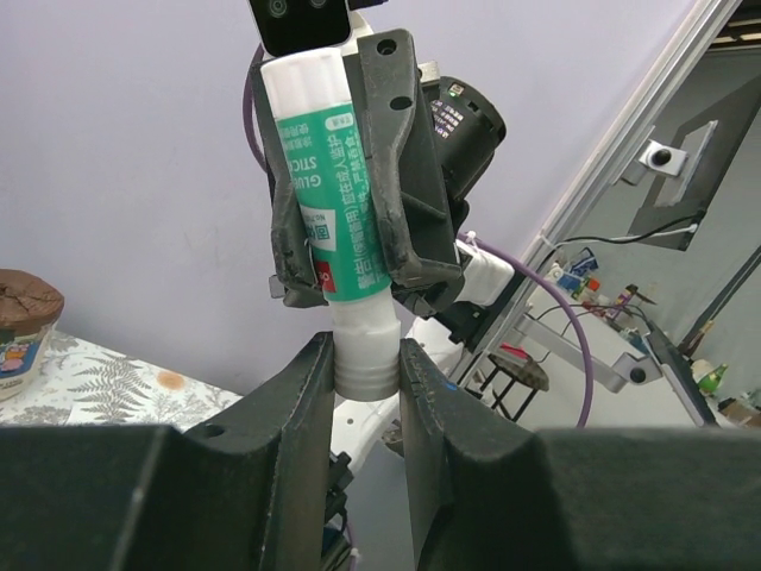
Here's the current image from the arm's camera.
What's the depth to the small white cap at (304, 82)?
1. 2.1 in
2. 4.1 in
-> 2.
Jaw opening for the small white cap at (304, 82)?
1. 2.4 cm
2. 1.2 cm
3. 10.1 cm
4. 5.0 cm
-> 2.
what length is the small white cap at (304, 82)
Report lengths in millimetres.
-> 19 mm
